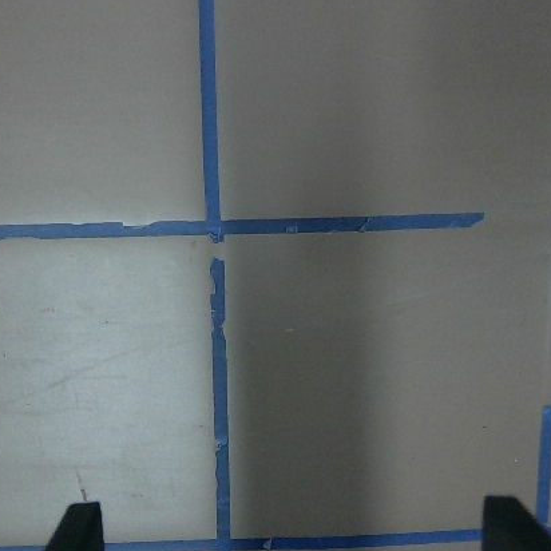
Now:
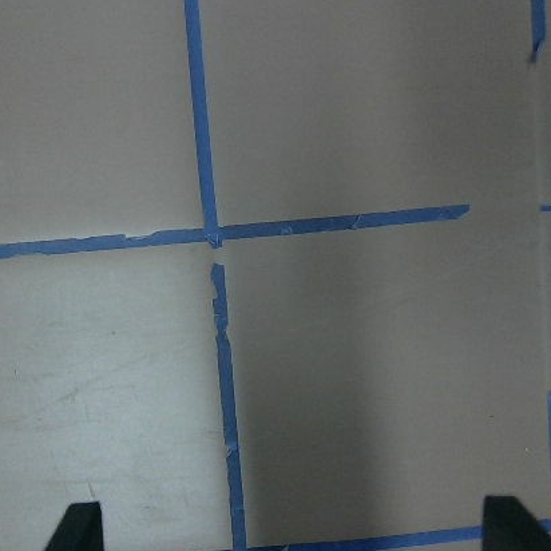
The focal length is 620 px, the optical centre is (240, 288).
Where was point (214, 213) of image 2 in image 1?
[217, 206]
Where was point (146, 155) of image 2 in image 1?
[149, 140]
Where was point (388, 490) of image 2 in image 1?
[374, 491]
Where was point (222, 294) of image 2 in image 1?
[221, 290]
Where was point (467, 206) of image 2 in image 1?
[481, 215]
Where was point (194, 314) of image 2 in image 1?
[191, 309]
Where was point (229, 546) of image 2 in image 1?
[213, 536]
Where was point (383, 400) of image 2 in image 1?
[377, 405]
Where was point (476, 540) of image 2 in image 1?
[458, 543]
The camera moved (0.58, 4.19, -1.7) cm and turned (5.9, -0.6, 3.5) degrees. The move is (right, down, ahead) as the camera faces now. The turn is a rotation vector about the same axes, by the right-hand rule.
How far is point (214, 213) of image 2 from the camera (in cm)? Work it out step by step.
Match in image 1: (217, 206)
Lens distortion: small
With the camera's turn undone = (217, 206) rotated by (-5.9, 0.6, -3.5) degrees = (221, 272)
Shift in y = 272 - 213 = 59 px
Pixels from centre = 272 - 288 = -16 px
Depth = (focal length · move down - pixels from centre · move ahead) / shift = (620 · 4.19 - (-16) · (-1.7)) / 59 = (2597.8 - 27.2) / 59 = 2570.6 / 59 = 43.6 cm
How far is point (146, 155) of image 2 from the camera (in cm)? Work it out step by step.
Match in image 1: (149, 140)
Lens distortion: small
With the camera's turn undone = (149, 140) rotated by (-5.9, 0.6, -3.5) degrees = (150, 212)
Shift in y = 212 - 155 = 57 px
Pixels from centre = 212 - 288 = -76 px
Depth = (focal length · move down - pixels from centre · move ahead) / shift = (620 · 4.19 - (-76) · (-1.7)) / 57 = (2597.8 - 129.2) / 57 = 2468.6 / 57 = 43.3 cm
